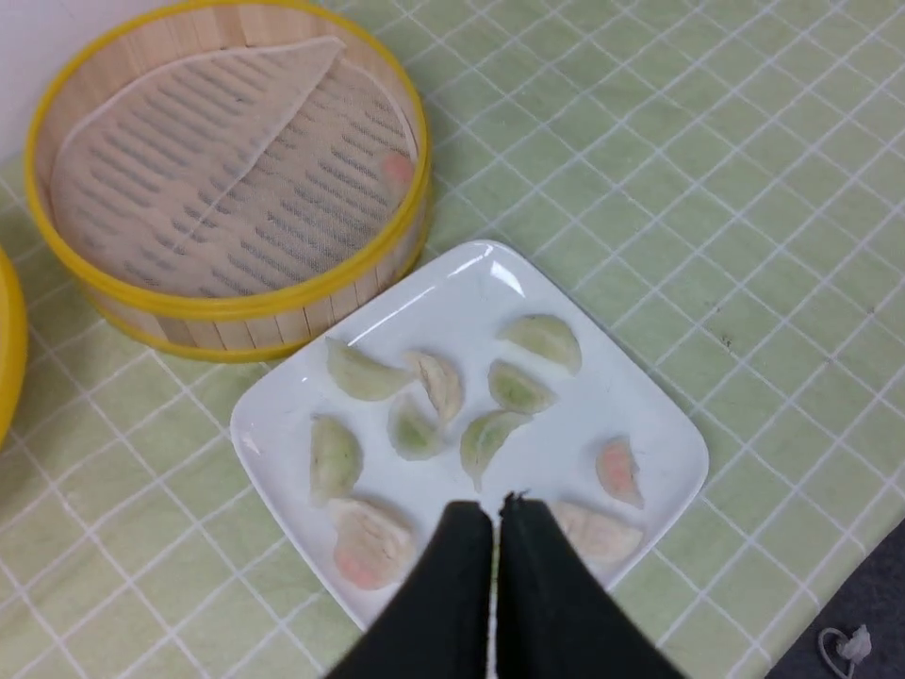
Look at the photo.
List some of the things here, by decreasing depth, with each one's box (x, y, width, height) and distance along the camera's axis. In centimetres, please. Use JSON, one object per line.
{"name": "woven bamboo steamer lid", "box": [25, 0, 406, 362], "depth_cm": 58.9}
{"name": "white rectangular tray", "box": [231, 241, 477, 388], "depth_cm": 57.9}
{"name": "green dumpling", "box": [498, 314, 85, 61], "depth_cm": 56.2}
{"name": "green dumpling", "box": [488, 360, 68, 55], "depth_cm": 54.5}
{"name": "green dumpling", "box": [325, 338, 88, 64], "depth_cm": 53.6}
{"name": "pink dumpling", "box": [596, 438, 48, 71], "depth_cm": 53.2}
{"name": "green dumpling", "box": [388, 395, 54, 65], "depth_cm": 52.4}
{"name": "round bamboo steamer basket", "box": [25, 0, 406, 362], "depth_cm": 52.2}
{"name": "green dumpling", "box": [460, 410, 71, 81], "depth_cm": 51.7}
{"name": "green dumpling", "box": [309, 416, 54, 89], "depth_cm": 50.3}
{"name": "pink dumpling", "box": [327, 498, 89, 92], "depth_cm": 48.7}

